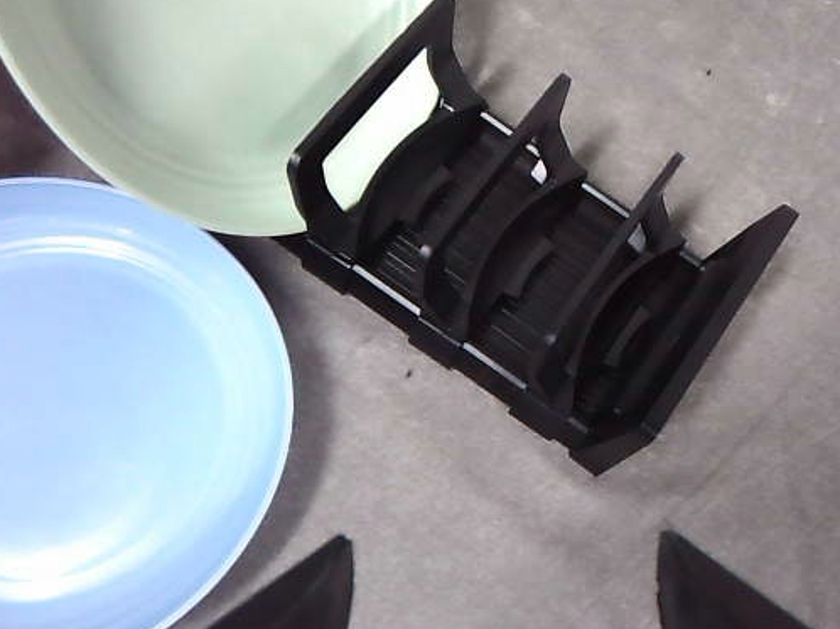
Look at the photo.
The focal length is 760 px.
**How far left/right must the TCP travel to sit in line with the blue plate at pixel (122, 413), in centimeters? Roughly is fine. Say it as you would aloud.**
sixteen centimetres left

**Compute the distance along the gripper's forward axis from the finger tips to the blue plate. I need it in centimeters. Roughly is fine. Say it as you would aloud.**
eighteen centimetres

